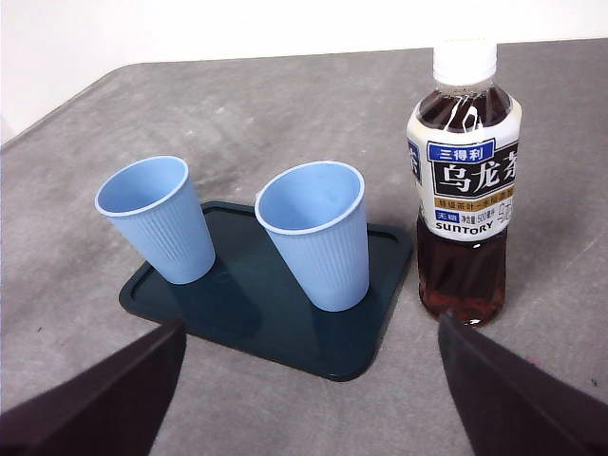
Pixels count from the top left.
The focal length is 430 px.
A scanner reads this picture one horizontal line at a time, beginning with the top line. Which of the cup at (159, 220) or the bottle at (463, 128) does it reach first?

The bottle

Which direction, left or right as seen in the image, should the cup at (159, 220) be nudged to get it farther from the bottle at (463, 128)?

Left

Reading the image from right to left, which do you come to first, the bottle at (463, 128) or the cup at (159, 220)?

The bottle

